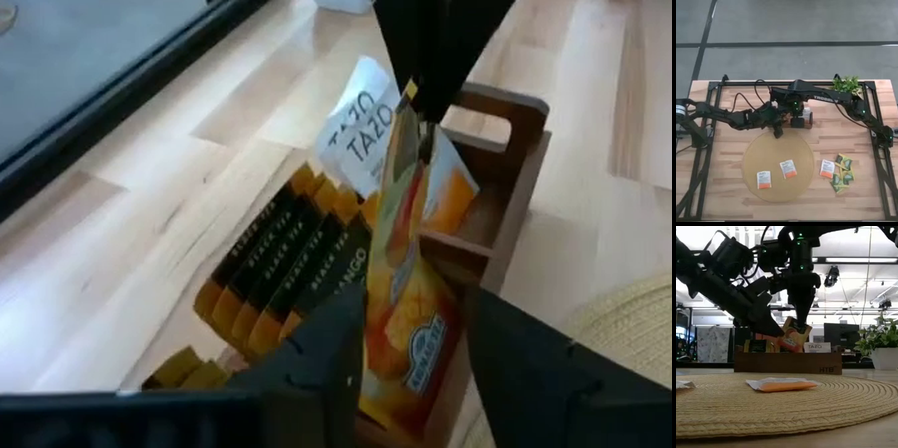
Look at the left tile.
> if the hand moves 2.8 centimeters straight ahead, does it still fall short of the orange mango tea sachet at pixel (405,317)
Yes.
